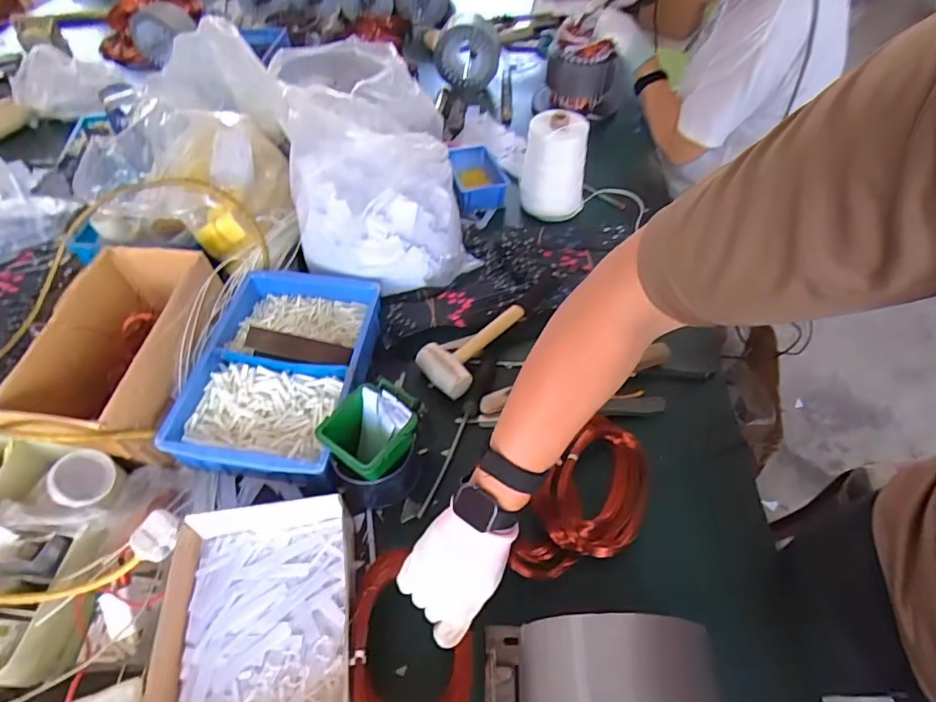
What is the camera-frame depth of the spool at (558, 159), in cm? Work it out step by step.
Edges: (558, 109), (548, 222)
True size across the view ≈ 19.8 cm
Size in the image = √((558 − 548)² + (222 − 109)²) = 113 px
Focal length ≈ 520 px
Depth = focal length × true size / size in the image = 520 × 19.8 / 113 = 91.1 cm
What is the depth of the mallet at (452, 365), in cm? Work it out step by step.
Edges: (518, 305), (448, 397)
True size across the view ≈ 16.7 cm
Size in the image = √((518 − 448)² + (397 − 305)²) = 116 px
Depth = focal length × true size / size in the image = 520 × 16.7 / 116 = 74.9 cm
